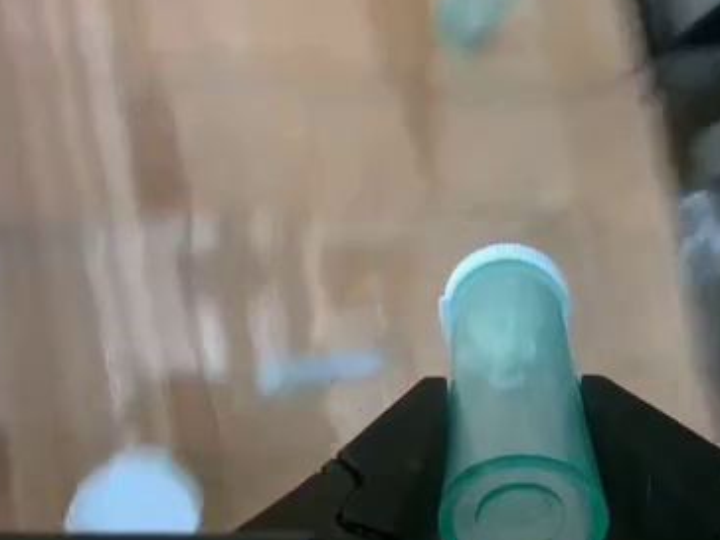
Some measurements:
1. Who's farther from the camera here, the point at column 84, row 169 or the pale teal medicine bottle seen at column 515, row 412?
The point at column 84, row 169
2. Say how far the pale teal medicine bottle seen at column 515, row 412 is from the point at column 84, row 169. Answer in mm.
184 mm
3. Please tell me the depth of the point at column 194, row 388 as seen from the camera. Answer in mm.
216 mm
